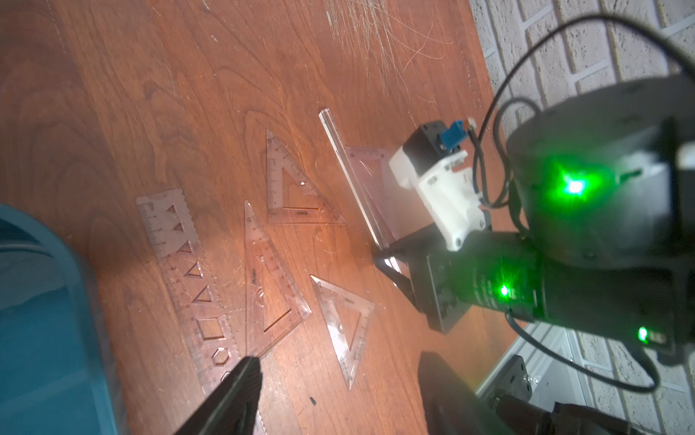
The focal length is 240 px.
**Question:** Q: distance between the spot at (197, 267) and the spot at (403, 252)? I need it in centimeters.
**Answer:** 17.9 centimeters

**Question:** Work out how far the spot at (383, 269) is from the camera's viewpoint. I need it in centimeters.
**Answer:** 27.5 centimeters

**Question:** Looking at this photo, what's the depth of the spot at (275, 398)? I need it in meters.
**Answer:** 0.216 meters

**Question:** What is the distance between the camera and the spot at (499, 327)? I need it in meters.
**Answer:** 0.389 meters

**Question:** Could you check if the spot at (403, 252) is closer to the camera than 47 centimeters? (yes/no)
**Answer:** yes

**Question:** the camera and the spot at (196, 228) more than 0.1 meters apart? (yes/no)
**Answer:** yes

